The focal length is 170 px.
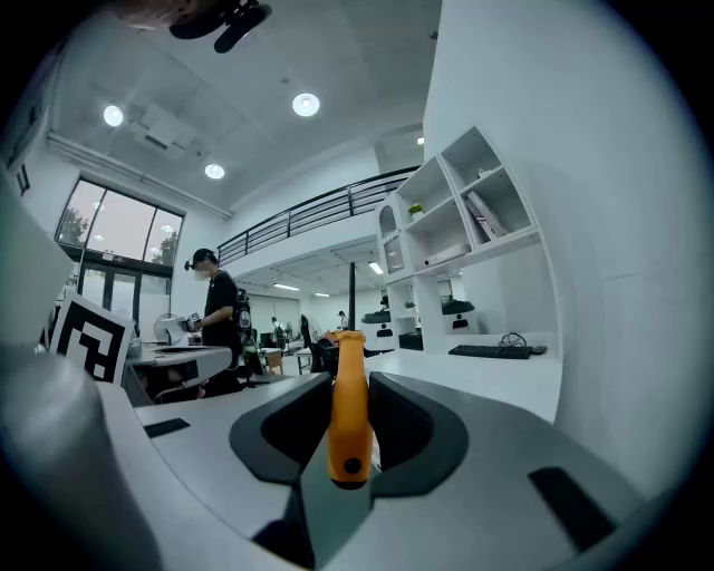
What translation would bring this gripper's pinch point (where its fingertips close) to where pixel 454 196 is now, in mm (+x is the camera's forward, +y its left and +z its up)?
(641, -530, 538)

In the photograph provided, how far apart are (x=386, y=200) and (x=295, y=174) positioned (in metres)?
4.17

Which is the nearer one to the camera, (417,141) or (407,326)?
(407,326)

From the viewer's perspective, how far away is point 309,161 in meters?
3.71

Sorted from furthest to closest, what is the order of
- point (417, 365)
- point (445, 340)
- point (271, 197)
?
point (271, 197) > point (445, 340) > point (417, 365)

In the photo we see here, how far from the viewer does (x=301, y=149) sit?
11.252 feet

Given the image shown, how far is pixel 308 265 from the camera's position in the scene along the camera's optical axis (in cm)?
441.2

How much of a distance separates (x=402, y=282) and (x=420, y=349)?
0.48m

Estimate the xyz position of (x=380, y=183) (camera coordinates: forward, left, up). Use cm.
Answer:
(307.2, -51.5, 214.2)

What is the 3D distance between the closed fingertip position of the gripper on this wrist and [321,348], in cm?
209.9

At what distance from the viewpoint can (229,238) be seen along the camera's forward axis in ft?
14.24

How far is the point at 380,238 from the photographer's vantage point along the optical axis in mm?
1328

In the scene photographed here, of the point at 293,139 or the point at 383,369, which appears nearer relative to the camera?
the point at 383,369

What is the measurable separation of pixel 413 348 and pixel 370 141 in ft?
15.22

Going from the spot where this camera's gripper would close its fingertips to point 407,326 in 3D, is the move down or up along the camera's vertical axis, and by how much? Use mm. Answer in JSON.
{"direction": "down", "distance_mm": 244}

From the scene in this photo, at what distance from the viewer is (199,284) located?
3.56 metres

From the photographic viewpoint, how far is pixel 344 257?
167.31 inches

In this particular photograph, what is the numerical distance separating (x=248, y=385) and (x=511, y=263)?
3.43 metres

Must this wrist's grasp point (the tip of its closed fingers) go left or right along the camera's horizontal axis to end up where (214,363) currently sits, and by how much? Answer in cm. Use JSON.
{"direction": "left", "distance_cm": 15.7}

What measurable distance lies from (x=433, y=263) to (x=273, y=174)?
16.844 ft

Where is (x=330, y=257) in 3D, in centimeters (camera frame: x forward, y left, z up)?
(393.1, 59.4, 74.9)

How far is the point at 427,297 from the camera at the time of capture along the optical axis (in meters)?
1.06

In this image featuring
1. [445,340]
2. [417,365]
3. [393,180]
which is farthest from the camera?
[393,180]

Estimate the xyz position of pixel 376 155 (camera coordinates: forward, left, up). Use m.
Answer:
(3.584, -0.528, 3.373)

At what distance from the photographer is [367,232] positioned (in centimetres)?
285.1

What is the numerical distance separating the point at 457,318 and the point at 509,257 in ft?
2.64

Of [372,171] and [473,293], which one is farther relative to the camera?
[372,171]
